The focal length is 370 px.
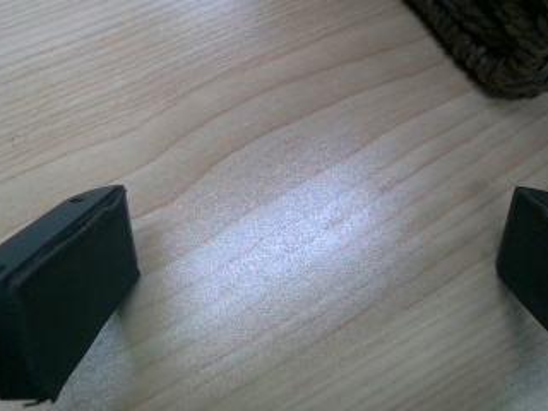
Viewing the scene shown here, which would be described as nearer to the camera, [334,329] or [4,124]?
[334,329]

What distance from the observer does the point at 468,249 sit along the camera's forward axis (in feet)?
0.33

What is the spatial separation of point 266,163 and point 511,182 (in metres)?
0.07

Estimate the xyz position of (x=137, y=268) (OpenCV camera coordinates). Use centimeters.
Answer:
(-3.5, 1.6, 9.8)

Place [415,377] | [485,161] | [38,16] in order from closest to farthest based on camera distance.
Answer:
[415,377] → [485,161] → [38,16]

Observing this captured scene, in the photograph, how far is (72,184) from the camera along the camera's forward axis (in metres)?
0.11

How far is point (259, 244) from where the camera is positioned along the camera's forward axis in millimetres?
102

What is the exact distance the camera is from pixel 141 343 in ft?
0.31

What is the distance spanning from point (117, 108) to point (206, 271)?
60mm

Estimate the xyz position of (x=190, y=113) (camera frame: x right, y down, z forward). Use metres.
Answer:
(-0.026, -0.029, 0.118)

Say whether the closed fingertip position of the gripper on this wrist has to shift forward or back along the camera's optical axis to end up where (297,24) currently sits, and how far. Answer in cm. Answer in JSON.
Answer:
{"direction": "forward", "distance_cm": 2.0}

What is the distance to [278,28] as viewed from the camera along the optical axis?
0.13 meters

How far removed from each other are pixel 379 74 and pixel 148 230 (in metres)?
0.09

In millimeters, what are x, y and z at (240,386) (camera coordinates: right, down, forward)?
(-8, 43, 89)

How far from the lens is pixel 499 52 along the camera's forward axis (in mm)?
109

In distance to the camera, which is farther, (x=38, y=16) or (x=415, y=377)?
(x=38, y=16)

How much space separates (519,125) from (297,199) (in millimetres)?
76

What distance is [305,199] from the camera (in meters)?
0.11

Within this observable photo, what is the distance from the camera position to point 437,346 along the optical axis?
0.299 ft

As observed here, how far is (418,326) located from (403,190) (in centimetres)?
3.8

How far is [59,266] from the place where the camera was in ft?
0.21

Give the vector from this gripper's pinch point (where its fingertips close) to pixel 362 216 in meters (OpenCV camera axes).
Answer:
(0.009, 0.001, -0.007)

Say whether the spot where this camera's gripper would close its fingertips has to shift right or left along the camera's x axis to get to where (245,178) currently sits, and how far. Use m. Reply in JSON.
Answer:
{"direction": "left", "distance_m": 0.024}

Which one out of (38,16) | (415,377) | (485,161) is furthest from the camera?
(38,16)

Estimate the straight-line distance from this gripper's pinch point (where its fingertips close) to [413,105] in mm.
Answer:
46

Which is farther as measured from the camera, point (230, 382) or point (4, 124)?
point (4, 124)

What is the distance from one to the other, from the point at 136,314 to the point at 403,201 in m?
0.08
